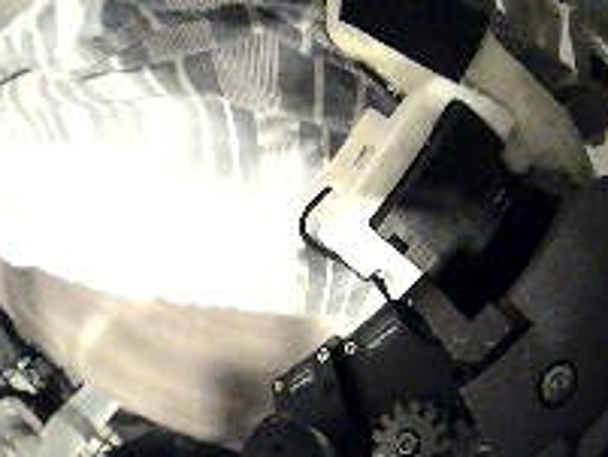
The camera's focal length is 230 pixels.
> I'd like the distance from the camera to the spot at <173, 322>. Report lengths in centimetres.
19.1
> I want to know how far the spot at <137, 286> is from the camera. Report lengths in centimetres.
18.0
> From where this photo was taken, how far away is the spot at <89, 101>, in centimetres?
11.8
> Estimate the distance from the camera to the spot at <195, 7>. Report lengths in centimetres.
10.0
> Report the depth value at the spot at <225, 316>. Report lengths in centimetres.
18.6
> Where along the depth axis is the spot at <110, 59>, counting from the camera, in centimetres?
10.8
